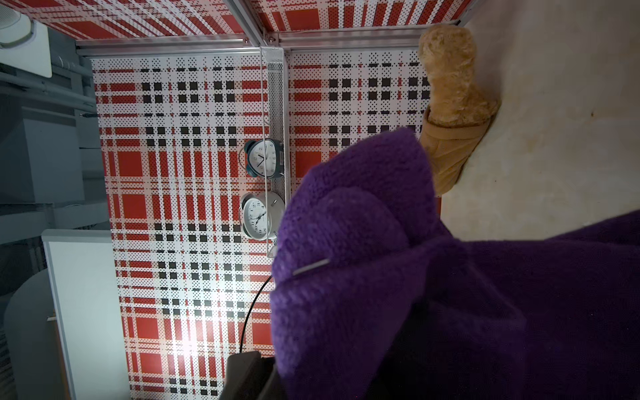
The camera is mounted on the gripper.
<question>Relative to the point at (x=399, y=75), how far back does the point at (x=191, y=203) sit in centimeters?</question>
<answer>Approximately 9.5 cm</answer>
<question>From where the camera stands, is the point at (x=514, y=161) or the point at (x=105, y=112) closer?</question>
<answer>The point at (x=514, y=161)</answer>
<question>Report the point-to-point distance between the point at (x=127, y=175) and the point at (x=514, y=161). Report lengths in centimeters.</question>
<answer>Approximately 92.7 cm</answer>
